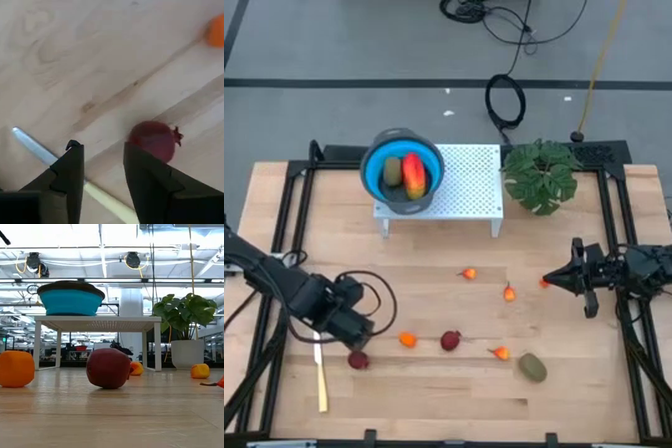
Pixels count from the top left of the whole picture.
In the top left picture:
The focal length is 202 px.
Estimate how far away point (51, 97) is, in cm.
22.5
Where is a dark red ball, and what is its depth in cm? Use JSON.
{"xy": [154, 140], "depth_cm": 19.9}
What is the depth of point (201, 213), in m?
0.05
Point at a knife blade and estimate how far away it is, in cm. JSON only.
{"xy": [33, 144], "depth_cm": 24.4}
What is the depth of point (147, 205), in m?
0.07
